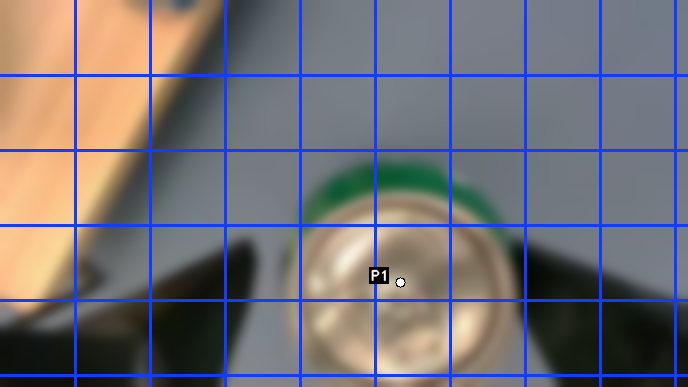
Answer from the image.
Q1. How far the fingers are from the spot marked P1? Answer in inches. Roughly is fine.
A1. 1

